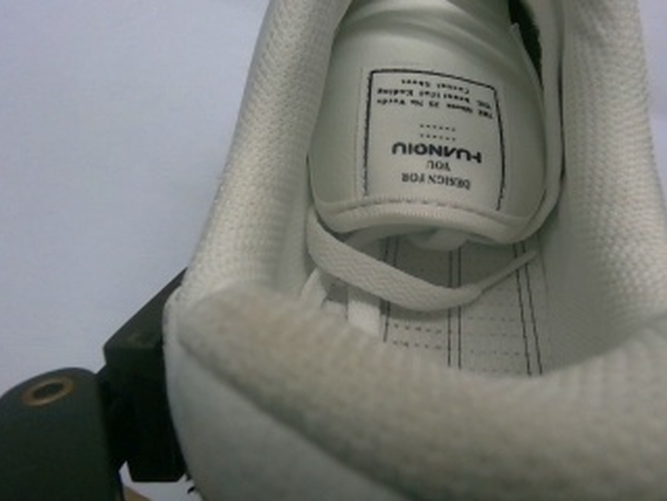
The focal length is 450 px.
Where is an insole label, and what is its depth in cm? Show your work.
Position in the image: (432, 155)
Opposite edges: (364, 129), (502, 145)
Span in the image = sqrt((502 - 364)**2 + (145 - 129)**2) = 139 px
Actual span ~ 3.1 cm
Distance from the camera = focal length * actual span / span in the image = 450 * 3.1 / 139 = 10.0 cm
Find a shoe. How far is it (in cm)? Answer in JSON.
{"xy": [484, 349], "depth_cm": 10.0}
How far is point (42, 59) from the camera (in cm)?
22.2
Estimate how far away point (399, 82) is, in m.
0.101
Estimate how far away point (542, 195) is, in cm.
10.0
